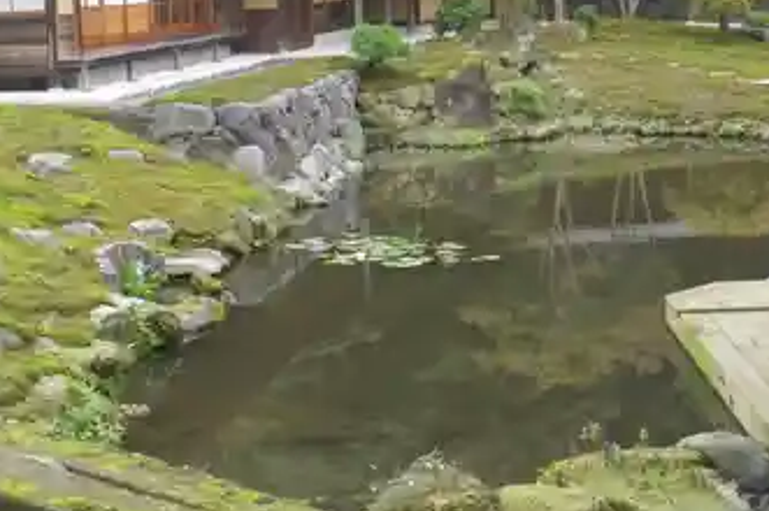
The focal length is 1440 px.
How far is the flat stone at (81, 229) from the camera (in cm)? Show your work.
Edge pixels: (61, 227), (101, 230)
Actual size ≈ 37.1 cm
Size in pixels = √((101 - 61)² + (230 - 227)²) = 40 px
Distance = focal length × actual size / size in pixels = 1440 × 37.1 / 40 = 1335.6 cm
